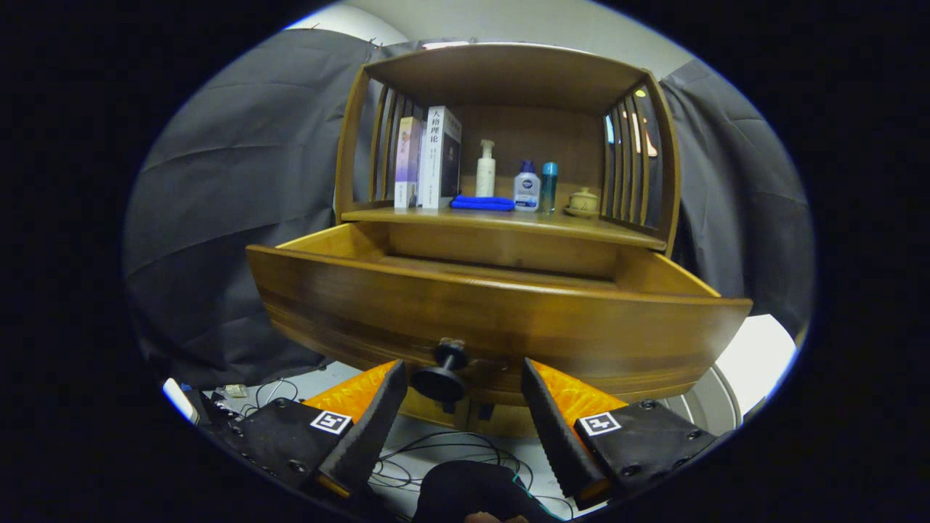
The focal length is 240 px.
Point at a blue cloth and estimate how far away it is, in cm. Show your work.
Pixel: (482, 203)
Endpoints: (452, 201), (514, 205)
Apparent span = sqrt((514 - 452)^2 + (205 - 201)^2) = 62 px
Real span: about 12.6 cm
Depth = focal length * real span / apparent span = 240 * 12.6 / 62 = 48.8 cm
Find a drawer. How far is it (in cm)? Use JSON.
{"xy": [494, 319], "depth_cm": 13.3}
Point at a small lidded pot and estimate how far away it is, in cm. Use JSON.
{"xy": [583, 201], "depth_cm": 47.1}
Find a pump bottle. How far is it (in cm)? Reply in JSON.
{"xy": [485, 168], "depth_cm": 48.9}
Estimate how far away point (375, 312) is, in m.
0.154
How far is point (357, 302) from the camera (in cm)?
15.5
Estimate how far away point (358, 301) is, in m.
0.154
